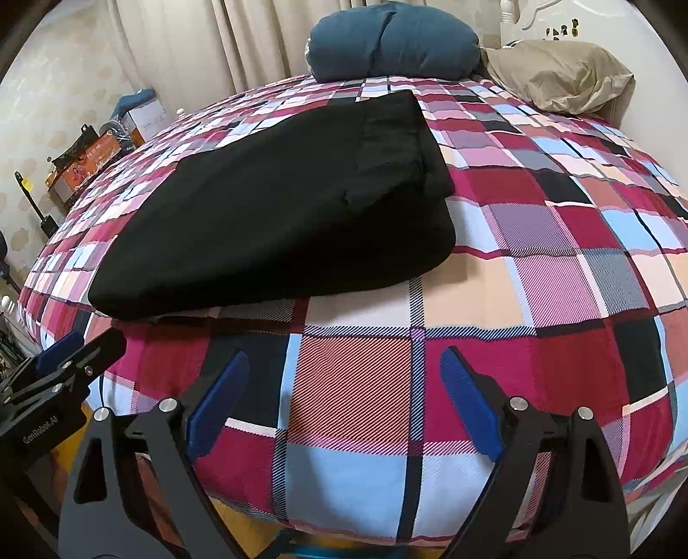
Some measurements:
**In terms of distance from the camera, does the surface at [518, 458] exceed the surface at [468, 259]?
A: No
B: Yes**
A

**Could you check if the surface at [302, 460] is closer to the camera than 4.9 centimetres?
A: Yes
B: No**
B

**Of the two, the surface at [225, 236] and the surface at [247, 425], which is closest to the camera?
A: the surface at [247, 425]
B: the surface at [225, 236]**
A

**the depth at the surface at [259, 321]?
A: 31.9 centimetres
B: 16.2 centimetres**
B

**Where along the depth axis is the surface at [337, 464], counting from the camera?
A: 10.4 centimetres
B: 22.9 centimetres
C: 4.8 centimetres**
A

